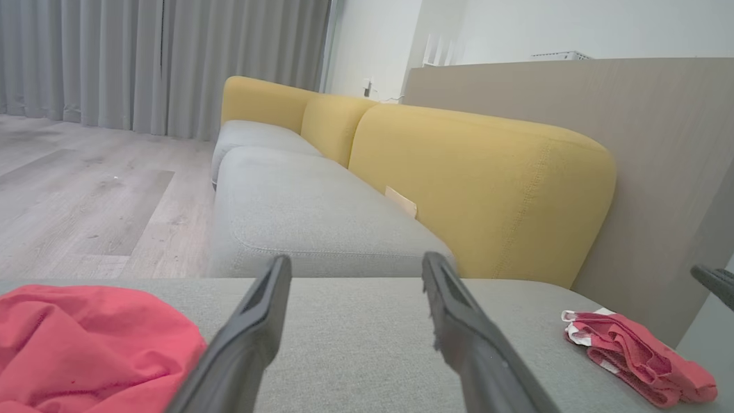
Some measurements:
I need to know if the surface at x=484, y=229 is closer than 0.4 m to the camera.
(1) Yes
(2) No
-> 2
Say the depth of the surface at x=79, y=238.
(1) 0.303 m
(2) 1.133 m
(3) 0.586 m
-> 2
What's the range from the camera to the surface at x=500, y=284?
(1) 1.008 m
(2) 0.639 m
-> 2
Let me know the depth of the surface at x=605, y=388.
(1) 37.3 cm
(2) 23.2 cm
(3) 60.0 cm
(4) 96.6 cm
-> 1
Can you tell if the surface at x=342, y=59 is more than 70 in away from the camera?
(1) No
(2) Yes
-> 2
